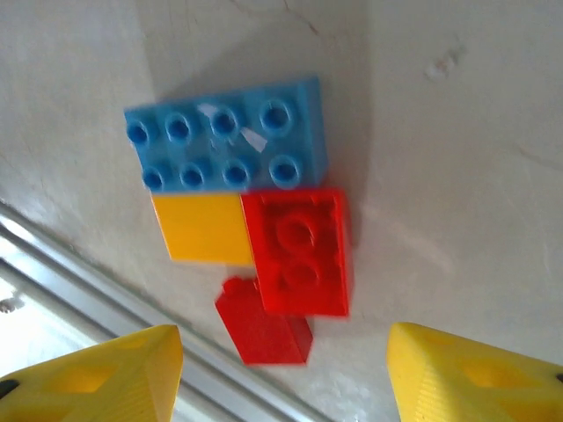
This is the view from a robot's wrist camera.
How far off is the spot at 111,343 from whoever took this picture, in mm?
78 mm
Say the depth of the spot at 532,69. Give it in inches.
3.6 in
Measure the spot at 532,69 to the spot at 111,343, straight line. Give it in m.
0.128 m
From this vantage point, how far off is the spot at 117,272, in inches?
7.3 in
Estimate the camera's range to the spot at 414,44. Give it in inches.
3.9 in
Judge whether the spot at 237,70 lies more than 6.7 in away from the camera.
no
